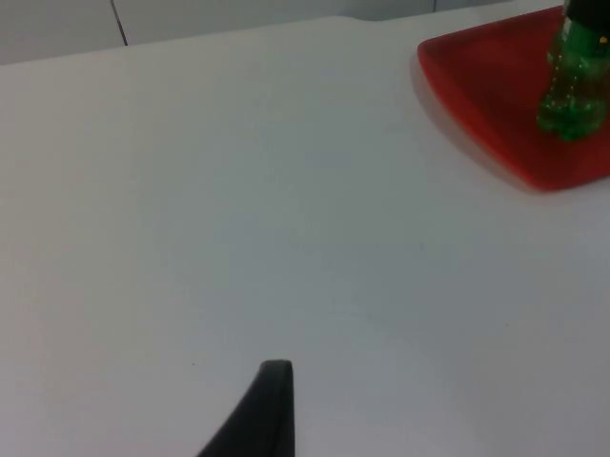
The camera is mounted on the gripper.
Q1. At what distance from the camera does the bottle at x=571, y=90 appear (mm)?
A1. 539 mm.

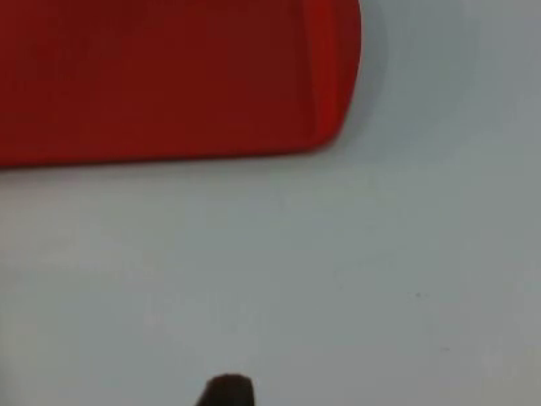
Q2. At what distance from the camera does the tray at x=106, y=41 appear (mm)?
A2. 612 mm.

